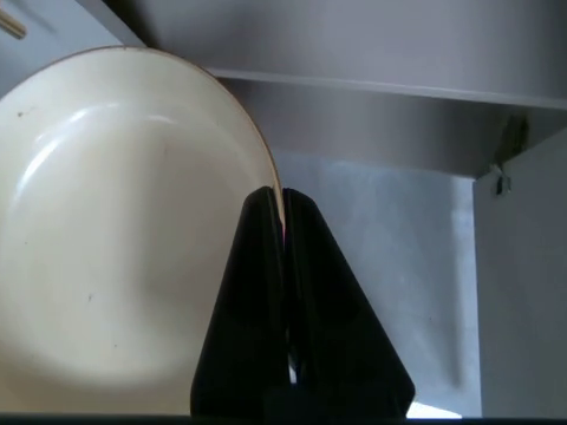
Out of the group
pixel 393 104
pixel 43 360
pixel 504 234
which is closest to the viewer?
pixel 43 360

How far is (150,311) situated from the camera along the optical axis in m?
0.147

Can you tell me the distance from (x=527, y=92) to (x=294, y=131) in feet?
1.207

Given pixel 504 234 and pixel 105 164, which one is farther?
pixel 504 234

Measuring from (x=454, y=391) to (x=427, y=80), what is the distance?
54.3 centimetres

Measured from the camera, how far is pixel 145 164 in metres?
0.152

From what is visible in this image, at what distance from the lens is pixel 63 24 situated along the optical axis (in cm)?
28.4

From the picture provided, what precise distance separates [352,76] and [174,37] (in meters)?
0.193

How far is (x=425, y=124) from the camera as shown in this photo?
0.609 metres

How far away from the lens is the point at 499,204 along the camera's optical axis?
0.492 m

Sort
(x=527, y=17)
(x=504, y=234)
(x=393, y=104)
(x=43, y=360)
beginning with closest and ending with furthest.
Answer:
(x=43, y=360) < (x=527, y=17) < (x=504, y=234) < (x=393, y=104)

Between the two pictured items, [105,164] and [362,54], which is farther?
[362,54]

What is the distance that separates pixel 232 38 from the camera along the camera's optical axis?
1.282ft

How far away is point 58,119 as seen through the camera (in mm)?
151

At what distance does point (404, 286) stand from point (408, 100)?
1.038 feet

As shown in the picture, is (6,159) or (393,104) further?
(393,104)

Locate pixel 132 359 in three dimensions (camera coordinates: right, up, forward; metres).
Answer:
(-0.057, -0.056, 0.142)

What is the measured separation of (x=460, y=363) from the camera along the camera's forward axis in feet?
2.194

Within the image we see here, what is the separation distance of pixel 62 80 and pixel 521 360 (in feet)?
1.528

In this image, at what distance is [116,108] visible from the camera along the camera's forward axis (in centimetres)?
15.1

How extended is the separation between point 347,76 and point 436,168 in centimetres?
30.3

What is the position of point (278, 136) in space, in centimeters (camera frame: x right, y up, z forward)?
(-1.0, 12.9, 65.7)

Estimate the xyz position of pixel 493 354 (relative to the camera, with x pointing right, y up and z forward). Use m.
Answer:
(0.253, -0.173, 0.490)
